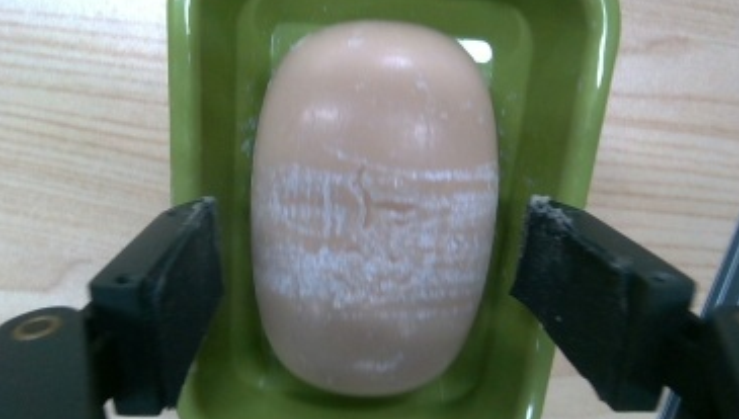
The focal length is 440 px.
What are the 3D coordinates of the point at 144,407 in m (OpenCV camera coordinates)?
(-0.034, 0.030, 0.064)

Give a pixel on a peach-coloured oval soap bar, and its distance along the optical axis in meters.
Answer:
(373, 209), 0.080 meters

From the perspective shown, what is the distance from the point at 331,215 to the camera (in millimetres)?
81

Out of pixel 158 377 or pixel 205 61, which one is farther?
pixel 205 61

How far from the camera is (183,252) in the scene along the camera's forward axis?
7.0cm

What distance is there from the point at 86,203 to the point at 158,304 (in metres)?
0.09

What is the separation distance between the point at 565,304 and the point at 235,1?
96 millimetres

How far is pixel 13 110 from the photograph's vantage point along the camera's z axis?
0.12 meters

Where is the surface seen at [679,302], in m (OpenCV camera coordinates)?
(0.045, 0.013, 0.065)

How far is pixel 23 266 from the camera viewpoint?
129mm

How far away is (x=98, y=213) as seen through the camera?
12.6 centimetres

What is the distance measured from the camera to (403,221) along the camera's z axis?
0.08 m

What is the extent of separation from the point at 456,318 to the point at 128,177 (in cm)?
9.9

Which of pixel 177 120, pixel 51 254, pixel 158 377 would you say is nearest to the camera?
pixel 158 377

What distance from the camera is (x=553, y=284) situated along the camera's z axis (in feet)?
0.27

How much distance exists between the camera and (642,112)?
13.3cm

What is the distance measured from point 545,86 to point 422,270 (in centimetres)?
5.5

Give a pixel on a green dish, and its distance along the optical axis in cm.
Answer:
(205,94), 9.5 cm

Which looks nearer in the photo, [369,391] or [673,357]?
[673,357]
